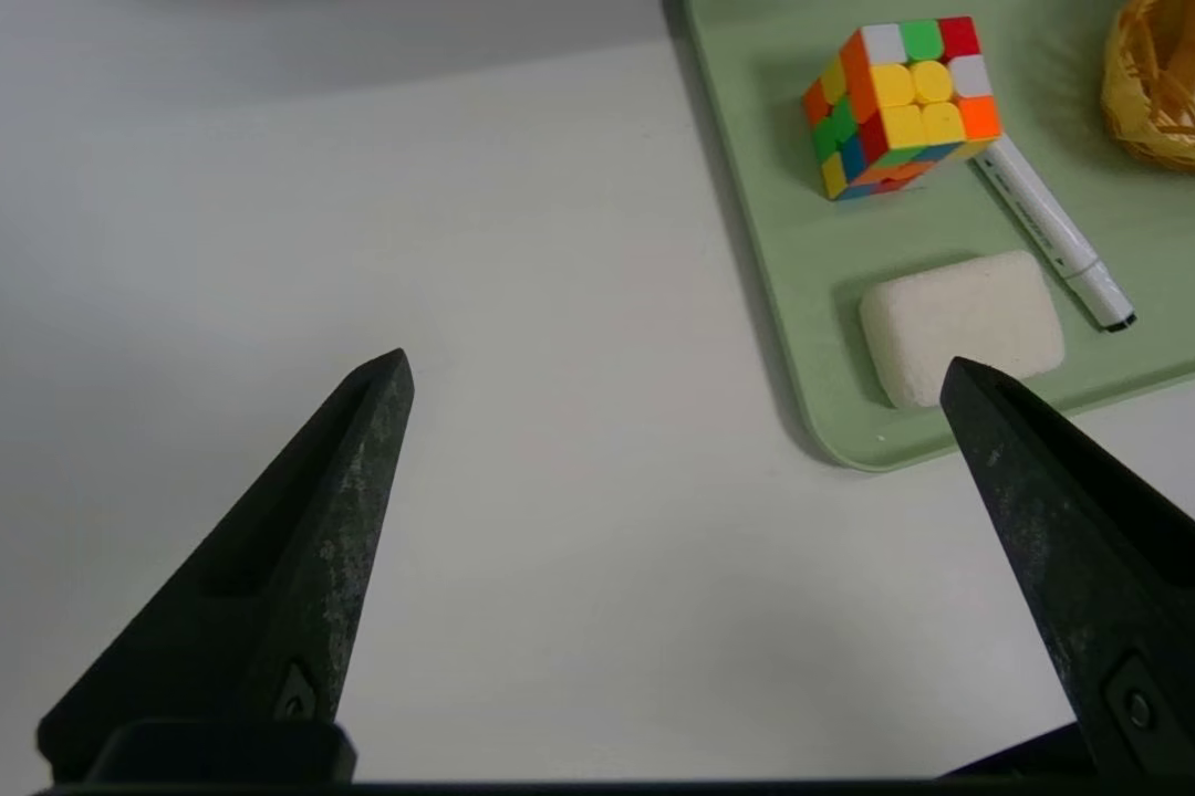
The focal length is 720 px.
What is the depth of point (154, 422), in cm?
28.1
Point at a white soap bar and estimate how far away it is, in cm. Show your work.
Pixel: (968, 311)
Edges: (872, 355), (1051, 301)
Apparent size = sqrt((1051 - 872)^2 + (355 - 301)^2) = 187 px
Real size ≈ 8.9 cm
Depth = focal length * real size / apparent size = 720 * 8.9 / 187 = 34.3 cm
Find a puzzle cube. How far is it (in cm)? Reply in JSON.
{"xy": [900, 103], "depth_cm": 29.2}
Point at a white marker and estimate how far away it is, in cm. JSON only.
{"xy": [1003, 164], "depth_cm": 34.7}
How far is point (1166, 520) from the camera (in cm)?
8.4
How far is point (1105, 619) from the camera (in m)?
0.081
